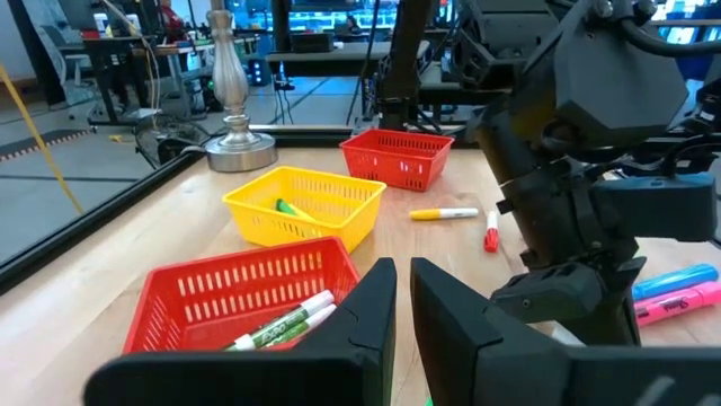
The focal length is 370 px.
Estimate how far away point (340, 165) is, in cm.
65.0
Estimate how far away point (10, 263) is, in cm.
36.7
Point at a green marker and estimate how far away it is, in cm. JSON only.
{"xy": [254, 340], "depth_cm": 27.4}
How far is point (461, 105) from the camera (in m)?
1.022
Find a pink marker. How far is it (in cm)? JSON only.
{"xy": [659, 308], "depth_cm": 29.7}
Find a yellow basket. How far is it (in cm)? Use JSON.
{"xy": [339, 199], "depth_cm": 45.6}
